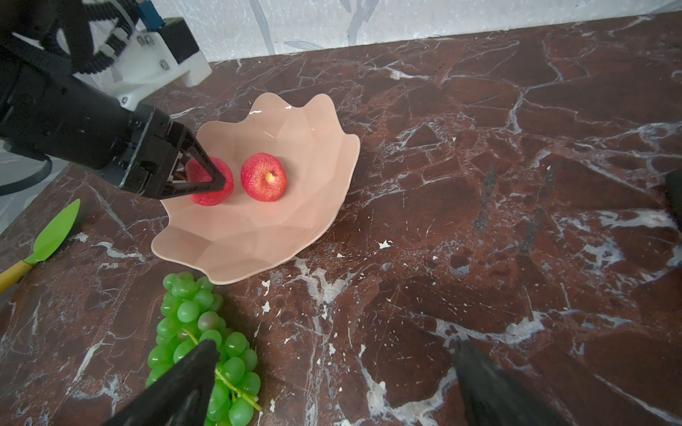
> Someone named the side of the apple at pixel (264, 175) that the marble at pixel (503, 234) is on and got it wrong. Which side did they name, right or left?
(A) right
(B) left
B
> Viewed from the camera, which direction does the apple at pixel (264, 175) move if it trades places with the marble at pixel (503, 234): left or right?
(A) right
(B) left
A
